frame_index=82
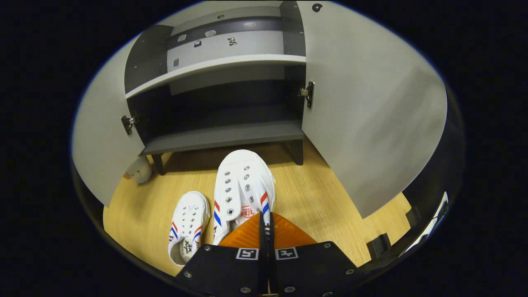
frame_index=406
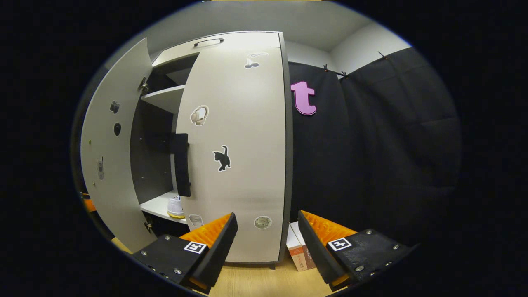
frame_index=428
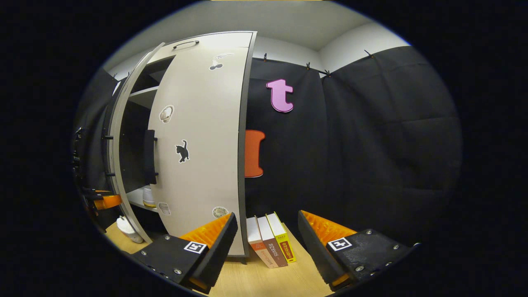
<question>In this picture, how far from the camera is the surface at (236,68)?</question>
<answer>about 30.9 centimetres</answer>
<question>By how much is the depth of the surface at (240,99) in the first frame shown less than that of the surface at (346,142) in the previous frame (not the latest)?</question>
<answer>33.7 centimetres</answer>
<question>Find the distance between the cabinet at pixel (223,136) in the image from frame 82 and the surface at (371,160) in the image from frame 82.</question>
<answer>about 30.8 centimetres</answer>
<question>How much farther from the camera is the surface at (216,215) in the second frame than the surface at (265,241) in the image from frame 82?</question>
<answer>20.0 centimetres</answer>
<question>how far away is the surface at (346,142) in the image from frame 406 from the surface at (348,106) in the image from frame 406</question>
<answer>about 37.0 centimetres</answer>
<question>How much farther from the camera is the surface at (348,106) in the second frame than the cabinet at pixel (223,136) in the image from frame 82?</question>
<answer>58.2 centimetres</answer>
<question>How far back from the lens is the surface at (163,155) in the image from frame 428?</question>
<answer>about 26.9 centimetres</answer>
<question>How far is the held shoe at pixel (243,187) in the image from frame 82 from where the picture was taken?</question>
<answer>about 15.5 centimetres</answer>
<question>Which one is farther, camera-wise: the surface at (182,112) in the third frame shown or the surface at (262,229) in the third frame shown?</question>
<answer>the surface at (262,229) in the third frame shown</answer>
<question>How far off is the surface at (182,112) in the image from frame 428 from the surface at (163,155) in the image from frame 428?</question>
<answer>about 13.7 centimetres</answer>
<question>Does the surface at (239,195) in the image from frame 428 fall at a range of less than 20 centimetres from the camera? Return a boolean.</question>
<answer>false</answer>
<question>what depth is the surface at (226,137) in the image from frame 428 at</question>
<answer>about 31.0 centimetres</answer>
